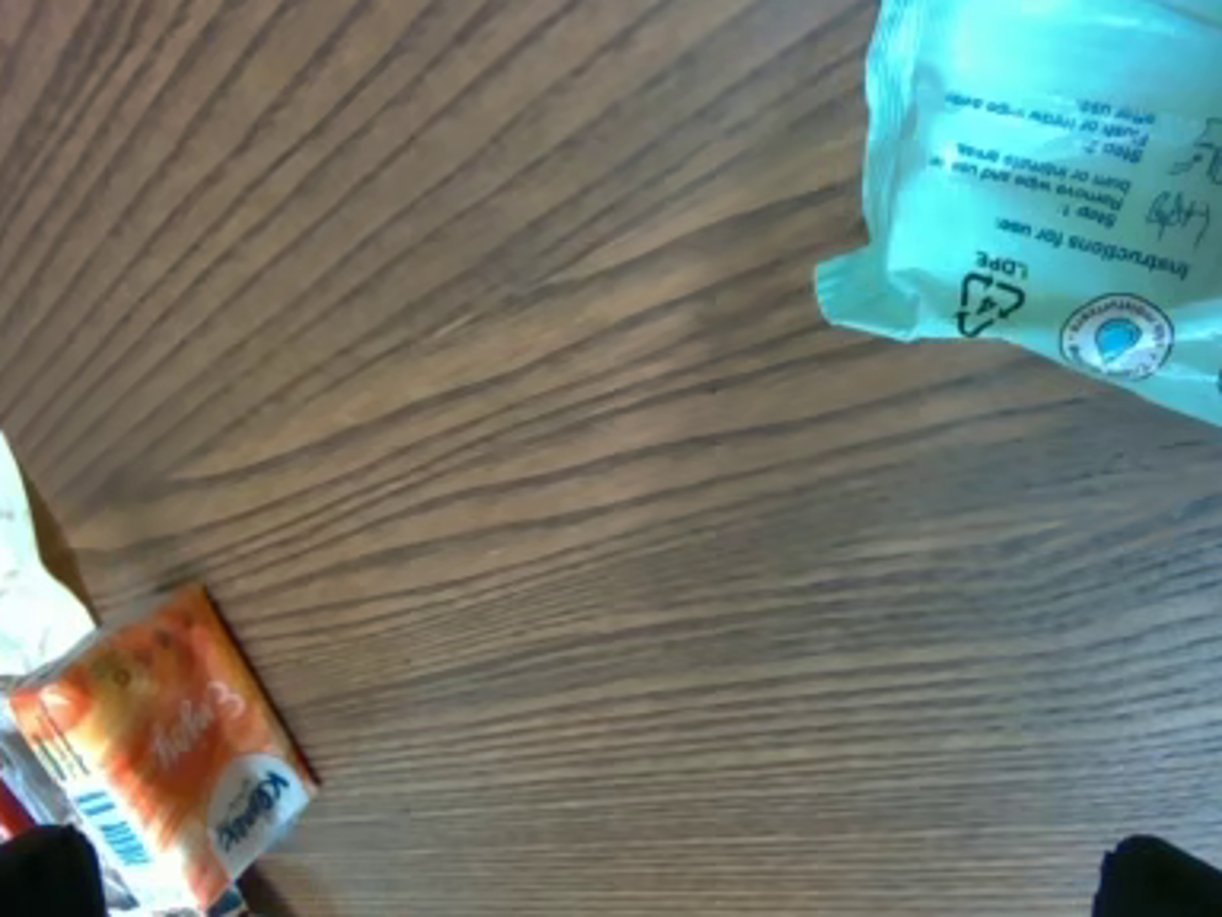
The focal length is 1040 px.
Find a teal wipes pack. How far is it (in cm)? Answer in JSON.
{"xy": [1210, 192], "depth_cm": 11.9}
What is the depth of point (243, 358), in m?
0.239
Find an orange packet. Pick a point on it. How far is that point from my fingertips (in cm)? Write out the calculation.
Where the fingertips would meet: at (602, 885), depth ≈ 9.5 cm
Orange packet: at (144, 717), depth ≈ 26.6 cm
Forward = object depth - fingertip depth = 26.6 - 9.5 = 17.1 cm
Right of the fingertips ≈ -11.9 cm
Down from the fingertips ≈ 2.0 cm
Straight-line distance = sqrt(forward^2 + right^2 + down^2) = sqrt(17.1^2 + (-11.9)^2 + 2.0^2) = 20.9 cm
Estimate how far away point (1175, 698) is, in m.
0.173
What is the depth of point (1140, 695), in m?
0.175
